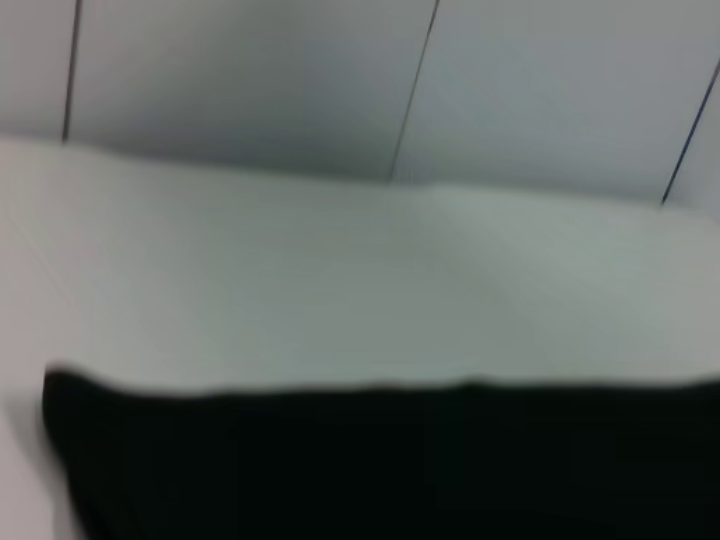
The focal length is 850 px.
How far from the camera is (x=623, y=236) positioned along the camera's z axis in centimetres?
87.2

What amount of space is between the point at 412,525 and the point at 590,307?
344 millimetres

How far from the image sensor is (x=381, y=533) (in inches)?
14.59

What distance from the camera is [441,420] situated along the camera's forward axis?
46.5cm

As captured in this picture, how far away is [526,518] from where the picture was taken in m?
0.405

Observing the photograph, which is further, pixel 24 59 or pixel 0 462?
pixel 24 59

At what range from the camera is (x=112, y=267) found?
0.546 meters

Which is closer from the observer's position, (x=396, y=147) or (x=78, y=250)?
(x=78, y=250)

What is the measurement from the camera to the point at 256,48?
30.88 inches

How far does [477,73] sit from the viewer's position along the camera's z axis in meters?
0.901

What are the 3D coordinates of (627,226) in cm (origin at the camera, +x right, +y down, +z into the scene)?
(28.0, -4.5, 90.6)

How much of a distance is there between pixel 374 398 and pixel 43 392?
17.3 cm

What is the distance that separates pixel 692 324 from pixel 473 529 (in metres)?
0.382

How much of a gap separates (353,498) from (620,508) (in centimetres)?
14.2

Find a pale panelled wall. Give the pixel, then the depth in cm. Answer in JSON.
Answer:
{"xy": [431, 62], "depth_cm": 86.9}

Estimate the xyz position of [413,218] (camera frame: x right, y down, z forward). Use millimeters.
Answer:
(49, -47, 774)

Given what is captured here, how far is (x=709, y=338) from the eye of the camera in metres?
0.675

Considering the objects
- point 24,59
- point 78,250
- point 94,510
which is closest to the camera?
point 94,510
